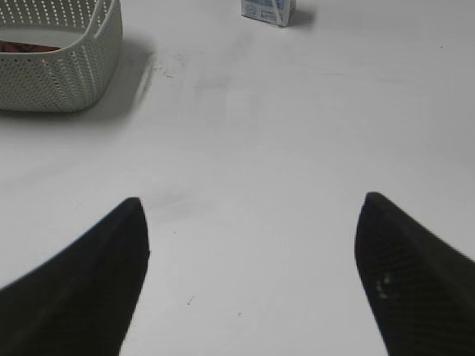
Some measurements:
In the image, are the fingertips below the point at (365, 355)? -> no
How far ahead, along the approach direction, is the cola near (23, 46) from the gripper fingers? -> 317 mm
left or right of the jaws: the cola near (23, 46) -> left
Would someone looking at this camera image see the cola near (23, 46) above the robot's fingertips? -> yes
